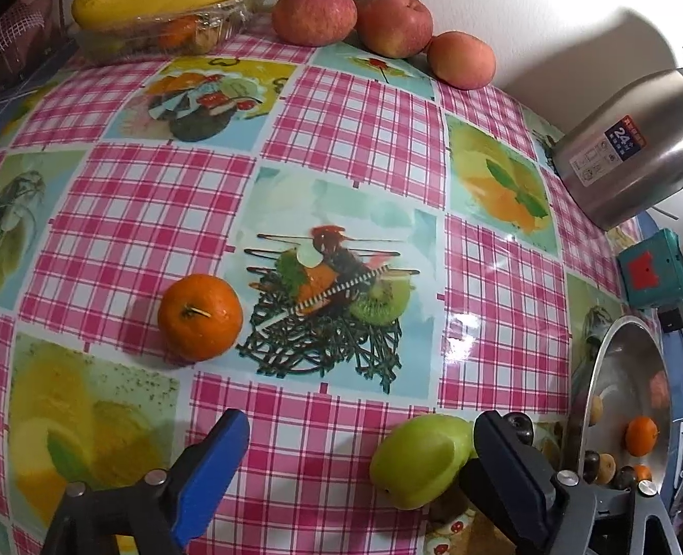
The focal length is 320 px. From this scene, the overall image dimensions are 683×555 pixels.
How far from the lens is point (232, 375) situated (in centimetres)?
13.1

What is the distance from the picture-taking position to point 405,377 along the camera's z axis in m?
0.150

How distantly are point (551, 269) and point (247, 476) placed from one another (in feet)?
0.824

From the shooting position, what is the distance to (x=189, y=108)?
177mm

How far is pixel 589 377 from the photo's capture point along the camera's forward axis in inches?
6.59

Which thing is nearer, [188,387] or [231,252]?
[188,387]

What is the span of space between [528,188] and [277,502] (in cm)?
29.6

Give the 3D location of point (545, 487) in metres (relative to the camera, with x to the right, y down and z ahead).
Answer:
(0.051, 0.051, 0.054)

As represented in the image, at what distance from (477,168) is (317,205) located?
138 mm

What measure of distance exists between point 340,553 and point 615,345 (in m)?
0.273

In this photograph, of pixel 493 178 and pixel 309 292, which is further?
pixel 493 178

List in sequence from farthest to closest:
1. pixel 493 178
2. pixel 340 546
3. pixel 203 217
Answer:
pixel 493 178, pixel 203 217, pixel 340 546

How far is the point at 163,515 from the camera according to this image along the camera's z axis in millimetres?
45

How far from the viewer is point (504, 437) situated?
0.076 m

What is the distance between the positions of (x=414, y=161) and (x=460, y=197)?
0.040 metres

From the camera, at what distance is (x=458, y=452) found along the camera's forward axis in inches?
4.34

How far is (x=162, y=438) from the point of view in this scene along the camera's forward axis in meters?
0.111

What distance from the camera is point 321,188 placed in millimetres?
178

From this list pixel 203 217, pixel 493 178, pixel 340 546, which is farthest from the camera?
pixel 493 178

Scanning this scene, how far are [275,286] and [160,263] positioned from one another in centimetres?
6.1

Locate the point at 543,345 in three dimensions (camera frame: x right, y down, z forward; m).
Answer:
(0.141, 0.043, 0.183)

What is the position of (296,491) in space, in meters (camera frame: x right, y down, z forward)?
(-0.022, 0.095, 0.117)
